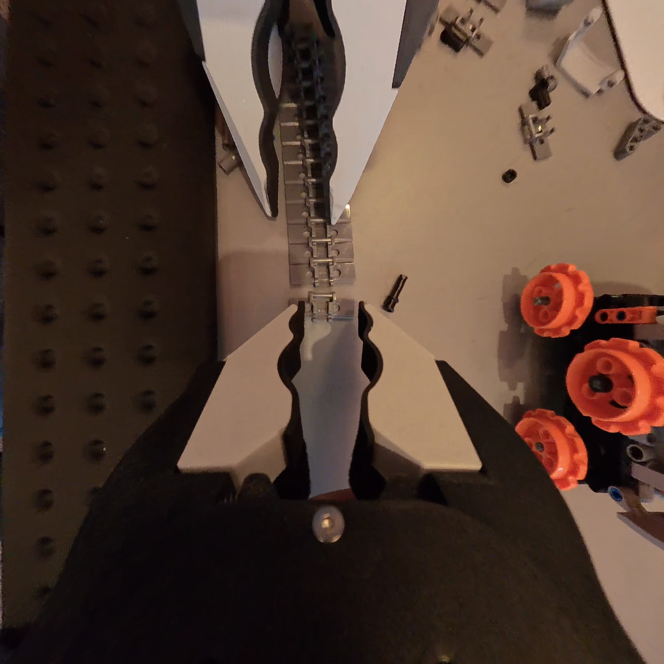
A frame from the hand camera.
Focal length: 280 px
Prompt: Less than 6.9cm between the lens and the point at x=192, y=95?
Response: nope

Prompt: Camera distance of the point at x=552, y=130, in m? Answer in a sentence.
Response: The distance between the lens and the point at x=552, y=130 is 0.181m.

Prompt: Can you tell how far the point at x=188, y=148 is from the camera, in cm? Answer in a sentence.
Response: The depth of the point at x=188, y=148 is 14.7cm.

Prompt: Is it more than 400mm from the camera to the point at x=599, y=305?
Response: nope

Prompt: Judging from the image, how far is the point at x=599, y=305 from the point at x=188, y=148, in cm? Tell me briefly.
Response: Straight-line distance, the point at x=599, y=305 to the point at x=188, y=148: 23.4cm.

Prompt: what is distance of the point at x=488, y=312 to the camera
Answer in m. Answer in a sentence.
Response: In camera coordinates, the point at x=488, y=312 has a depth of 0.176m.

